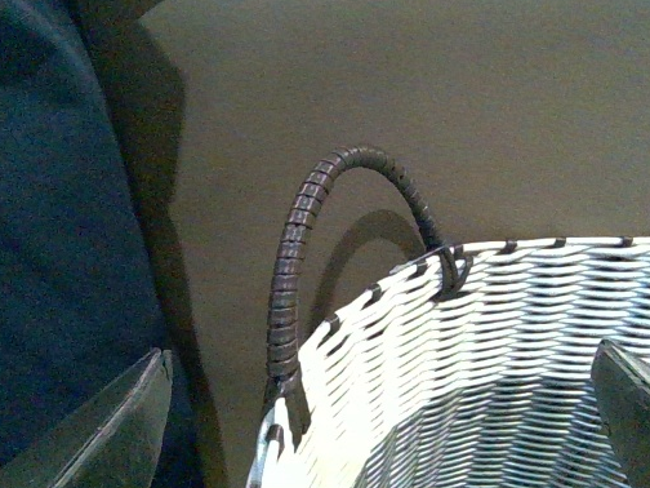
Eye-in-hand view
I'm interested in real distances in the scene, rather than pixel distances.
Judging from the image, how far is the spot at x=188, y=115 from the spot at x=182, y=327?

approx 15.9 centimeters

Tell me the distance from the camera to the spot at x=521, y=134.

29.5 centimeters or so.

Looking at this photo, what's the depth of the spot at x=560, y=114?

28.8 centimeters or so.

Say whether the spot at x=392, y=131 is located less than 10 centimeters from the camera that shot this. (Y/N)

N

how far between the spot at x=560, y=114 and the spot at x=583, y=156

Straight line: 3.2 centimeters.

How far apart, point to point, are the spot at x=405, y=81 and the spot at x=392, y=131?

Roughly 2.8 centimeters.

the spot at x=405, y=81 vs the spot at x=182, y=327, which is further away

The spot at x=182, y=327 is further.

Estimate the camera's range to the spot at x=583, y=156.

Roughly 30.0 centimeters from the viewpoint.

